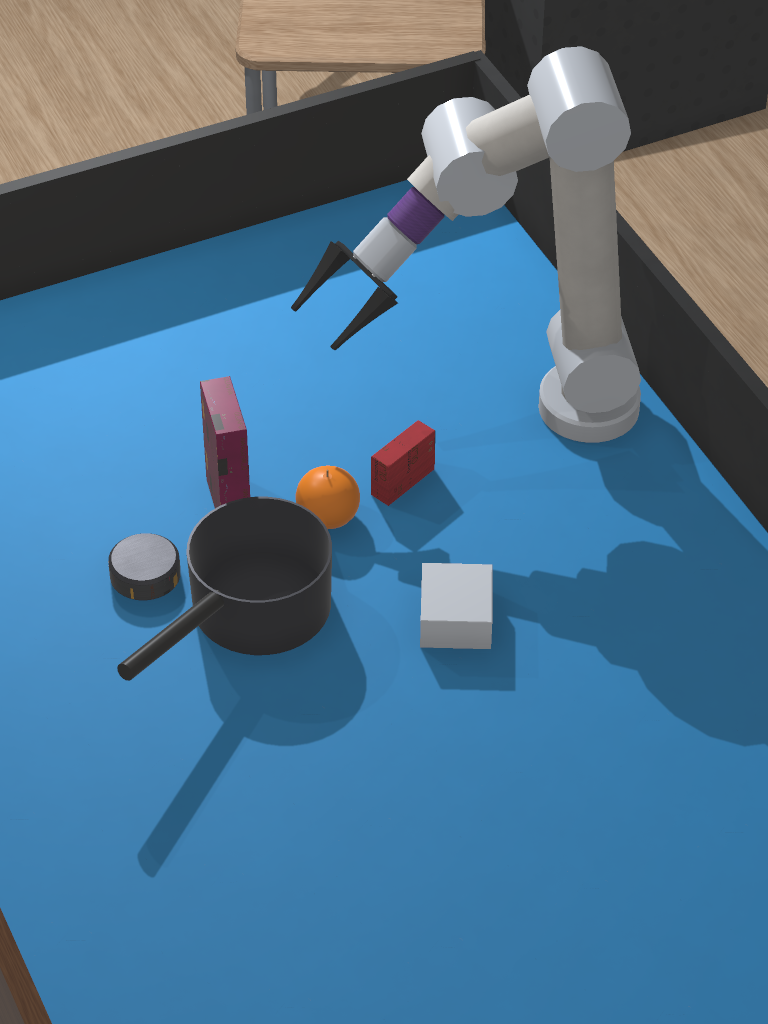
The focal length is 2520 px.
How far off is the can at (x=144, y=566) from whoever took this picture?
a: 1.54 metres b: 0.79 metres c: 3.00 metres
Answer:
c
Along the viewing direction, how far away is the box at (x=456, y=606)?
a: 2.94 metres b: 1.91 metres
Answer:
a
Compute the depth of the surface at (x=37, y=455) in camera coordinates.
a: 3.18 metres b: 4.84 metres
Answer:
a
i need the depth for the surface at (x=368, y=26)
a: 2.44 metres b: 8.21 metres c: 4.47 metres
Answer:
c
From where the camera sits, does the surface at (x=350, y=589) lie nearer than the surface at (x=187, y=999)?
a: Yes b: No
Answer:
b
